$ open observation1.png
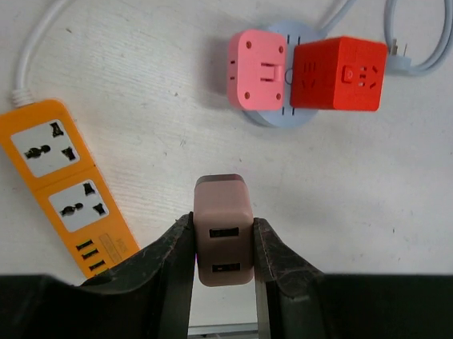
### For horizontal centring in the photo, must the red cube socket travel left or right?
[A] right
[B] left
[B] left

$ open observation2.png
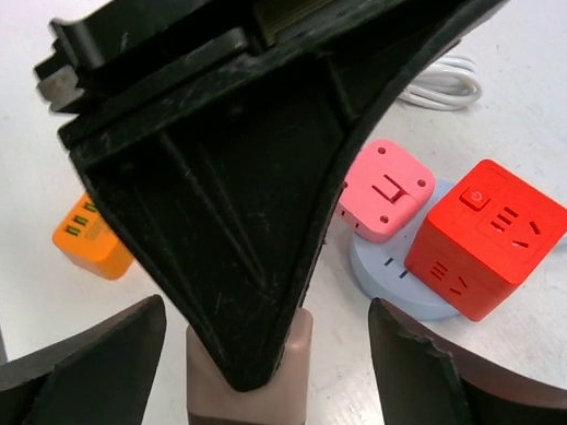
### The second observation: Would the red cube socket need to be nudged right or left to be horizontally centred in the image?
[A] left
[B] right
[A] left

